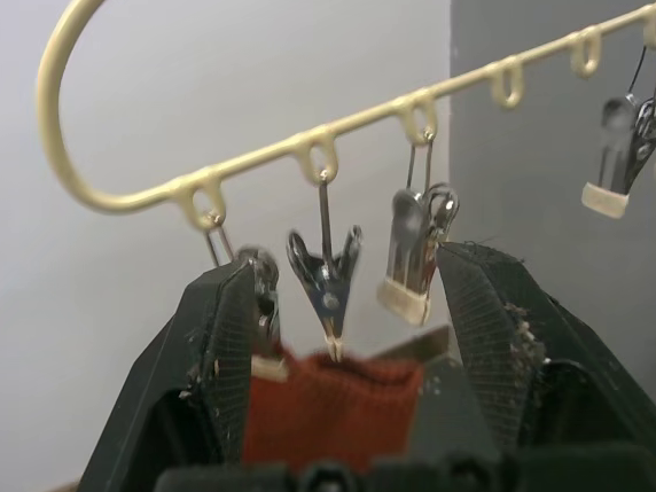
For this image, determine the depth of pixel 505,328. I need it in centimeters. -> 7.4
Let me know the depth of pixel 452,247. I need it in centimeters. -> 10.2
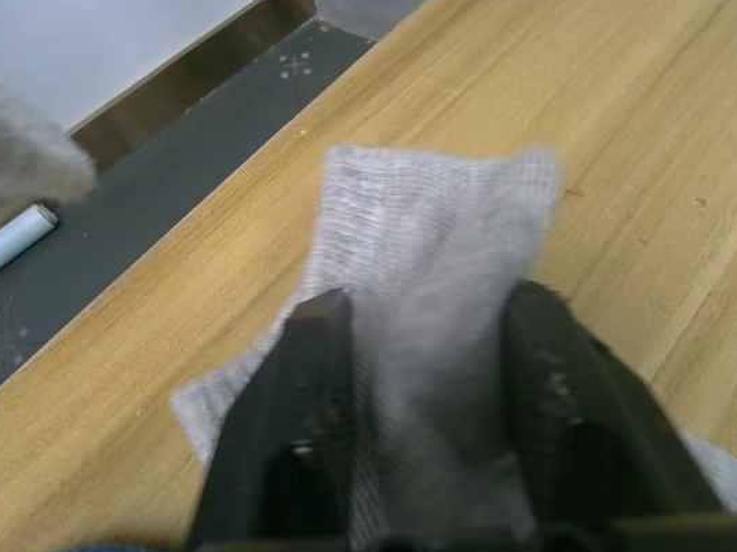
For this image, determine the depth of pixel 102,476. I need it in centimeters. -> 11.7
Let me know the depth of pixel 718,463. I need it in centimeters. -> 10.1
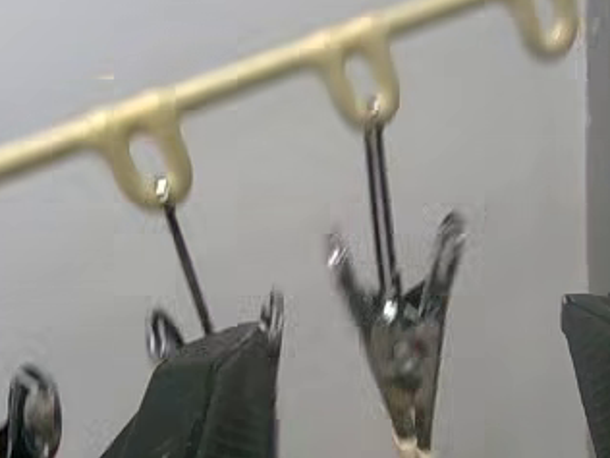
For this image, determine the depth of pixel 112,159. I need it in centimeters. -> 17.0
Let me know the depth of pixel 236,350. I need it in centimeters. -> 9.0
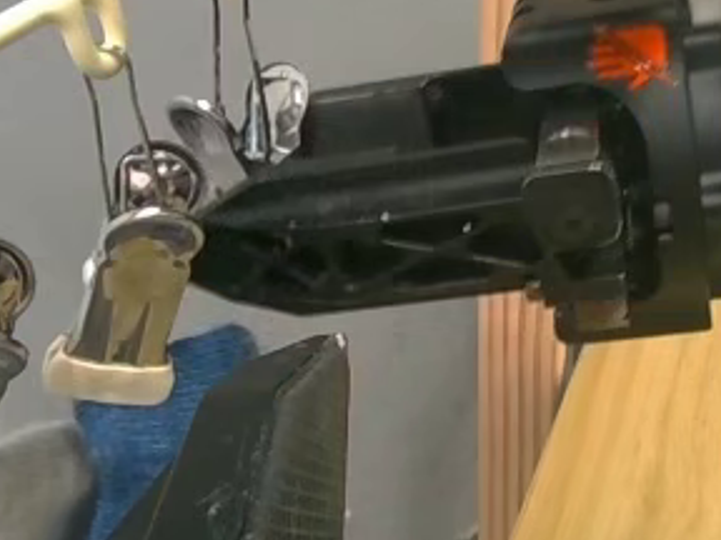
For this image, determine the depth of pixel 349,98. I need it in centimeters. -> 16.0
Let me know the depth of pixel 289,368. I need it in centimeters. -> 9.4
